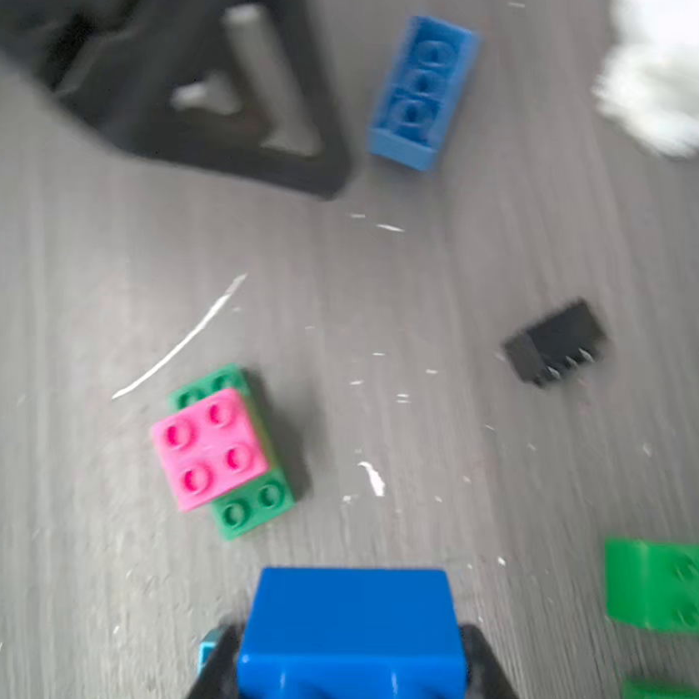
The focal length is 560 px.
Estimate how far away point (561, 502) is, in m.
0.253
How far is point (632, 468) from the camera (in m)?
0.257
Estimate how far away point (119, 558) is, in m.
0.249
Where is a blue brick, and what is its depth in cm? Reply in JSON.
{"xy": [438, 49], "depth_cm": 27.4}
